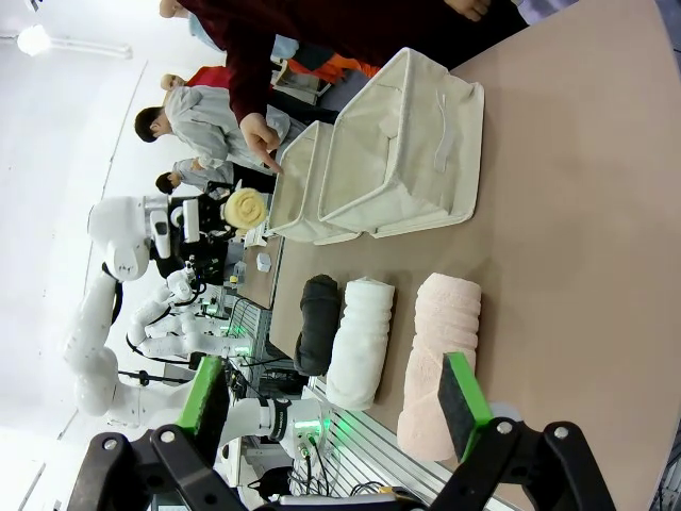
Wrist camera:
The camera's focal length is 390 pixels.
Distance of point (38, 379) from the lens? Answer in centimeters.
381.4cm or so.

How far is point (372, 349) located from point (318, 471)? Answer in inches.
Around 26.9in.

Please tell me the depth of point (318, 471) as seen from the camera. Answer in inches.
Estimated at 41.3in.

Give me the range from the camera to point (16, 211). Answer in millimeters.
About 3753mm.

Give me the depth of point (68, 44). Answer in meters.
It's roughly 3.828m from the lens.

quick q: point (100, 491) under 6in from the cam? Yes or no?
Yes.

